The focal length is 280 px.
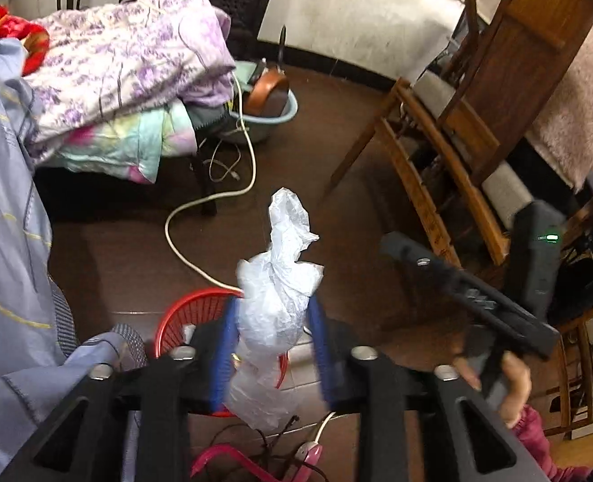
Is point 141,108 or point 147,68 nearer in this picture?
point 147,68

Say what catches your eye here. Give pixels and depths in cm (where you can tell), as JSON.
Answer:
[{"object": "crumpled white plastic bag", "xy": [278, 299], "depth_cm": 12.0}, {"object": "white cable", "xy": [166, 229]}]

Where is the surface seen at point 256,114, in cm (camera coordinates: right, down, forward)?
(-11.0, -36.5, 73.3)

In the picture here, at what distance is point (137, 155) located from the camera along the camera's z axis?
39.6cm

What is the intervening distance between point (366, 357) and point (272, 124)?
2.659ft

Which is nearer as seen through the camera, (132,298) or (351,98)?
(132,298)

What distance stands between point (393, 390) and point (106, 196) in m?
0.76

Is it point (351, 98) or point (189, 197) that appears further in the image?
point (351, 98)

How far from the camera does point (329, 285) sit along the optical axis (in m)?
0.72

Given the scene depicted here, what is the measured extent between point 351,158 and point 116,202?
0.70 meters

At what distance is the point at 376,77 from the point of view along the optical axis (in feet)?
4.88

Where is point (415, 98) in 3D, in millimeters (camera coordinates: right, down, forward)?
(317, -364, 602)

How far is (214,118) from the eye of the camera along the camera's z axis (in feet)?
1.41

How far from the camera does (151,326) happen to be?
0.51m

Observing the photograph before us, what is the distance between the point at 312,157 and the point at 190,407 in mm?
959

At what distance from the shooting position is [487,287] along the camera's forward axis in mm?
145

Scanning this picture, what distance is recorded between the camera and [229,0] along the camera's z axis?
0.72 metres

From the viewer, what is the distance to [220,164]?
778 mm
